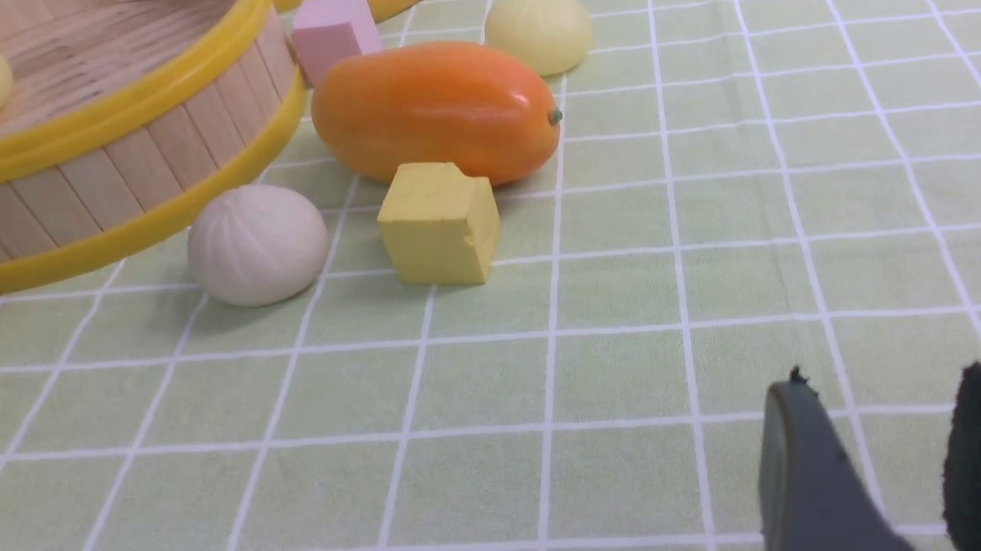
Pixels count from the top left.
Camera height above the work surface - 219 mm.
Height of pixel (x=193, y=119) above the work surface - 44 mm.
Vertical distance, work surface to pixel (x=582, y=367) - 0 mm.
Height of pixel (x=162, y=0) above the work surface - 30 mm.
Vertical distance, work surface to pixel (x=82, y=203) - 33 mm.
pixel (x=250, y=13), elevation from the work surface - 62 mm.
